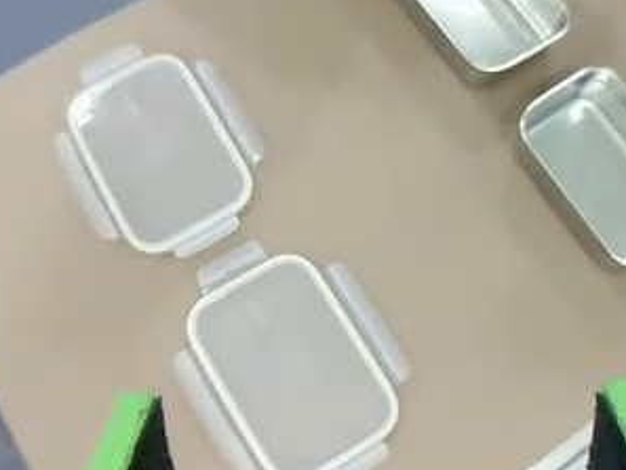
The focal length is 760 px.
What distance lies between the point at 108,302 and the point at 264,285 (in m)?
0.144

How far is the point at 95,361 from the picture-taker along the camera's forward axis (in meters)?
0.666

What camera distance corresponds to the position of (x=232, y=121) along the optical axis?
72.7 centimetres

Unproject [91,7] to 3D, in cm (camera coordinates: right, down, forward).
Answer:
(-54.3, -54.1, 174.5)

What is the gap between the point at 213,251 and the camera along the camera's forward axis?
69.6cm

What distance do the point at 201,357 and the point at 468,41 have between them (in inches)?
16.28

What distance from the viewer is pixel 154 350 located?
67.0cm

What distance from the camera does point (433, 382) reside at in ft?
2.182

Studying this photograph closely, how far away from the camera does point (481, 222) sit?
0.707 m

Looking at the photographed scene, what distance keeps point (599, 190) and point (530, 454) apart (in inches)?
10.28

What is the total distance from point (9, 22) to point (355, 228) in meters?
1.393

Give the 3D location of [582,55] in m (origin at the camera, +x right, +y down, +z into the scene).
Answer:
(0.285, -0.190, 0.763)

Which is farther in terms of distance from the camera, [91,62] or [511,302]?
[91,62]

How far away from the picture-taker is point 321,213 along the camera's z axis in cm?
70.7

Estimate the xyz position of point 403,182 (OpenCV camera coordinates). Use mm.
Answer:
(85, -49, 716)

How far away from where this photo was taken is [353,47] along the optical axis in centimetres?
75.5

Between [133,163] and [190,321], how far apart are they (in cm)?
16.2

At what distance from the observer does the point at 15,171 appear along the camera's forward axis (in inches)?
28.07

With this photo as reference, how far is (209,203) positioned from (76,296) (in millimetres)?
151
